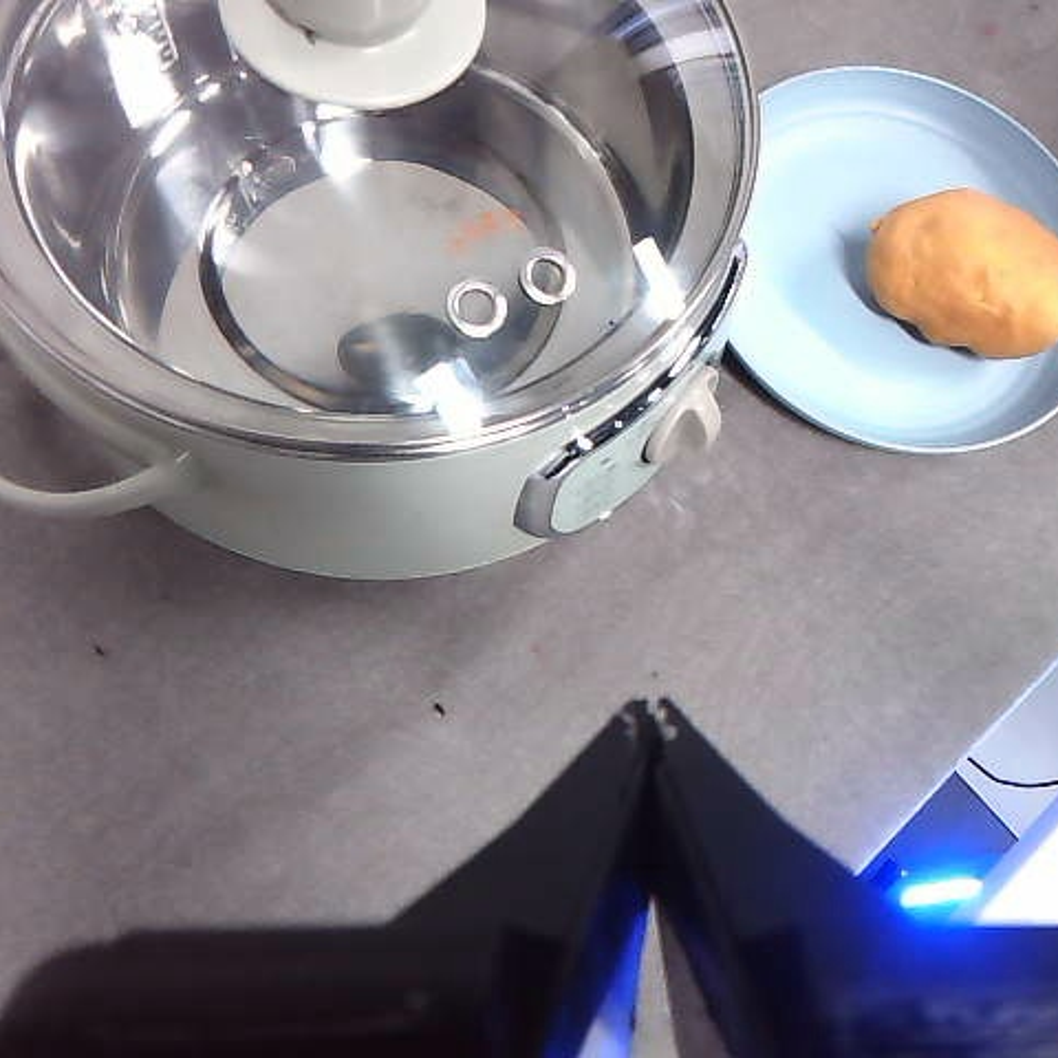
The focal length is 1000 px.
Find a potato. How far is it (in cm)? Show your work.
Position in the image: (964, 265)
Endpoints: (972, 190), (972, 349)
Apparent size = 349 - 190 = 159 px
True size ≈ 6.9 cm
Distance from the camera = focal length × true size / apparent size = 1000 × 6.9 / 159 = 43.4 cm
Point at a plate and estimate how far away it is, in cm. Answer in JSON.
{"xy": [860, 137], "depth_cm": 49.4}
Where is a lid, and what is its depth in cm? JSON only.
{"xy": [263, 263], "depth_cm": 37.7}
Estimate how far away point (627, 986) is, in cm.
10.6
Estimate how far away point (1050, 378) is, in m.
0.463
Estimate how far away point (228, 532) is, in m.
0.337
